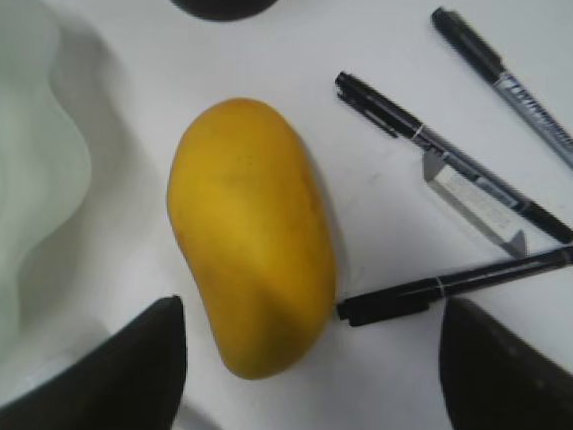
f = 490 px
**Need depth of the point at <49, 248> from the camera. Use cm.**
24.1 cm

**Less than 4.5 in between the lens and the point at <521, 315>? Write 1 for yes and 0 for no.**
0

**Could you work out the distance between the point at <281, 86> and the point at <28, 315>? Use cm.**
16.3 cm

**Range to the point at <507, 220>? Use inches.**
8.9 in

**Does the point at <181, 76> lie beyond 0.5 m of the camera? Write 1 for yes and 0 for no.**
0

